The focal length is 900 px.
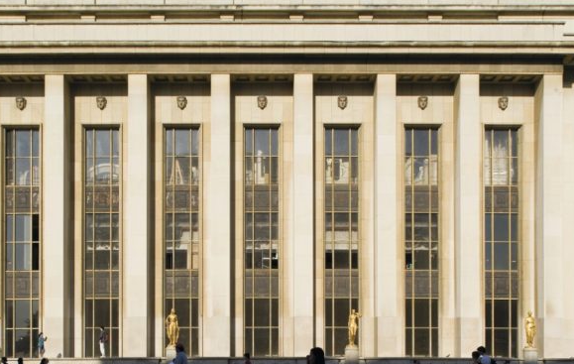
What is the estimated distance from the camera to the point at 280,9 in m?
56.4

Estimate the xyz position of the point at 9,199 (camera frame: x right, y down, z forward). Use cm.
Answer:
(-1662, 107, 5347)

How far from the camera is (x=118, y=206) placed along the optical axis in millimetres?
53423

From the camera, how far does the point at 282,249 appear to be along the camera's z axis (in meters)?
53.7

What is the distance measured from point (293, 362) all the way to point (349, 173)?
12.2 meters

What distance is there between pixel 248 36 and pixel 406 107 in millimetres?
10497

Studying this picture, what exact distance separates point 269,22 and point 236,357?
773 inches

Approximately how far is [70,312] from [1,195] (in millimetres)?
8180

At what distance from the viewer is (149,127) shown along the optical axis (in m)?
53.2

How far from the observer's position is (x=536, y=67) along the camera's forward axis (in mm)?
52887

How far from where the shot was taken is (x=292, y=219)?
52.5 m

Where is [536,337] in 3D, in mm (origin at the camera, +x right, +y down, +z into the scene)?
(14412, 8986, 52472)

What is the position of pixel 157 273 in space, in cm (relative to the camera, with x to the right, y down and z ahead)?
(-770, 541, 5320)

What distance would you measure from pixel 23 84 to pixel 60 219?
894cm

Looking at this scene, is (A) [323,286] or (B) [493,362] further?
(A) [323,286]

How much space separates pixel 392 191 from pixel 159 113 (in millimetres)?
14756

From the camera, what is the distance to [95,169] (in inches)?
2120

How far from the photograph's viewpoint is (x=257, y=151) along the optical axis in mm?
54573

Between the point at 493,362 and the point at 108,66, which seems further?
the point at 108,66

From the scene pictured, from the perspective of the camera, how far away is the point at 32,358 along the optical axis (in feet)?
165
